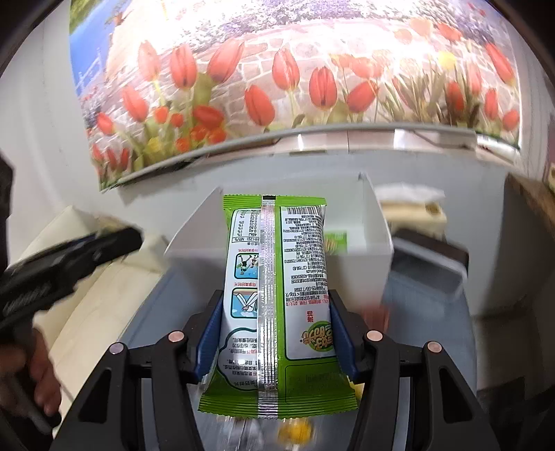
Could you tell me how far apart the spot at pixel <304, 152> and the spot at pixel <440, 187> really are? 34.8 centimeters.
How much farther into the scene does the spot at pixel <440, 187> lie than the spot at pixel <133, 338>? 9.6 centimeters.
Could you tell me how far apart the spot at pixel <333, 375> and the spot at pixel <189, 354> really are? 6.6 centimeters.
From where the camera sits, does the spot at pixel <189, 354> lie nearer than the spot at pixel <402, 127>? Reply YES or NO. YES.
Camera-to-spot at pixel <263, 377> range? 8.4 centimeters.
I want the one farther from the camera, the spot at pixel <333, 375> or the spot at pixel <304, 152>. The spot at pixel <304, 152>.
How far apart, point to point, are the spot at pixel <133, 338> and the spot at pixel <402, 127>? 68.5 centimeters.
